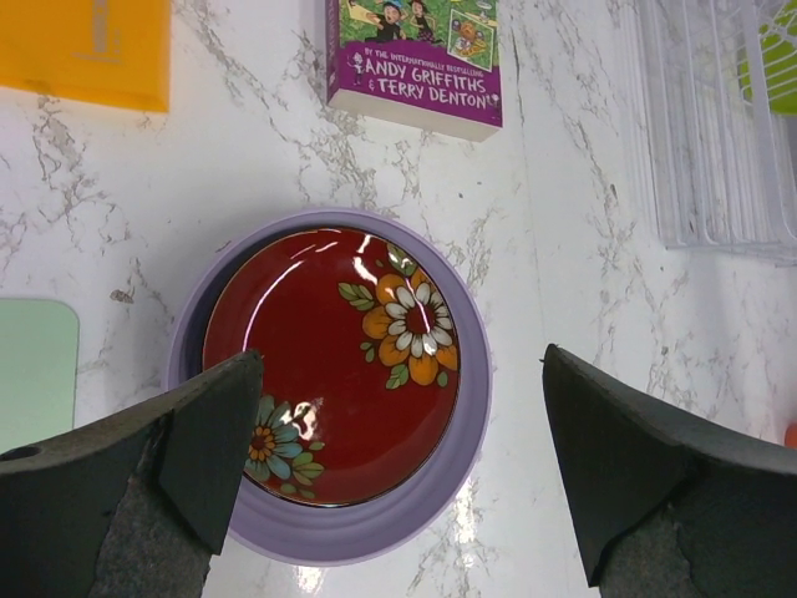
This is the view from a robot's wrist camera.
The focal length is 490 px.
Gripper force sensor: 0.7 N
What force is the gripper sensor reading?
The gripper force sensor reads 0.7 N.
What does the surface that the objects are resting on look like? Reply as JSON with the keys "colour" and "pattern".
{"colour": "white", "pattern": "grey marble-like veins"}
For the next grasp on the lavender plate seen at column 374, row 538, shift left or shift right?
left
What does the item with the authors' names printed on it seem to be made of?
It seems to be made of paper, with a glossy card cover.
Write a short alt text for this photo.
A robot gripper hovers over a tabletop with stacked dishes, a paperback book and a wire rack.
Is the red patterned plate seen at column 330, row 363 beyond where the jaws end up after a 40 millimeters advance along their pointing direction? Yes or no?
yes
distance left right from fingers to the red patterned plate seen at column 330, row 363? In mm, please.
left: 42
